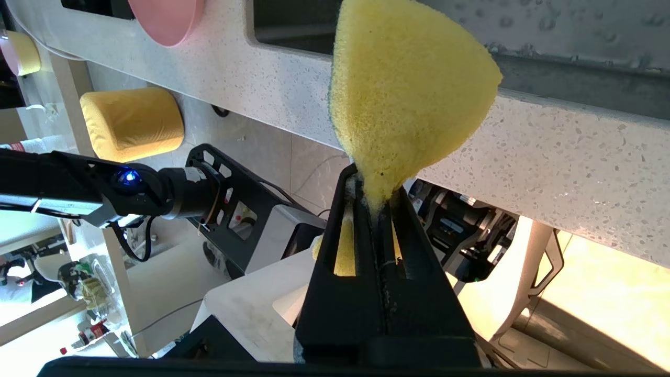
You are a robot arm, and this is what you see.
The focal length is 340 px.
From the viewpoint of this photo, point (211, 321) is 28 centimetres away.
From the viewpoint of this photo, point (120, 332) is 149 centimetres away.
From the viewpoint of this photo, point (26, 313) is 354 centimetres away.
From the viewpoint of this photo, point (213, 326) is 27 centimetres away.
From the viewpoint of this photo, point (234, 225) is 59 centimetres away.
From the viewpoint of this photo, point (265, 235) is 55 centimetres away.
